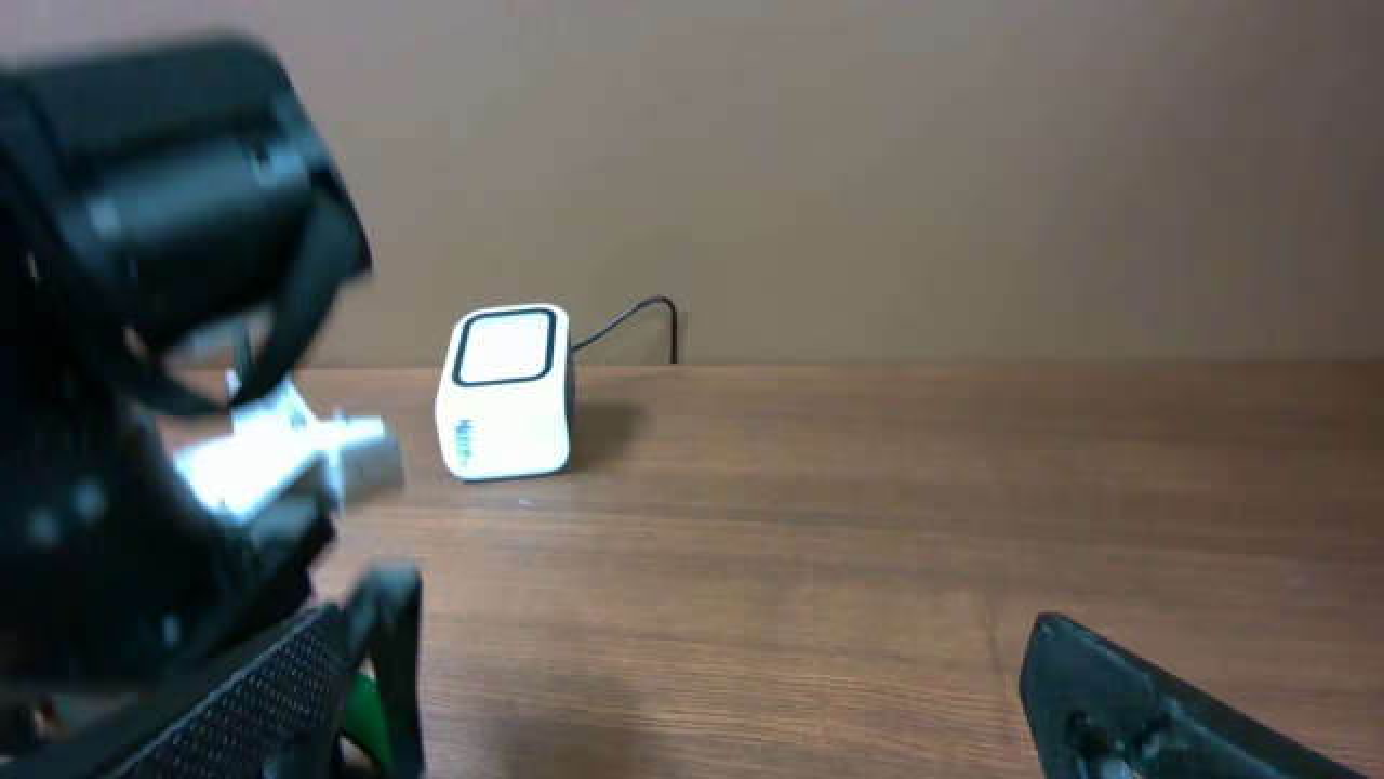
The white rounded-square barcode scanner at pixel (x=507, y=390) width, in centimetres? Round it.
about 9 cm

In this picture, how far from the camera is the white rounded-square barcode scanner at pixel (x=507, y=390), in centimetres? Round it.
about 48 cm

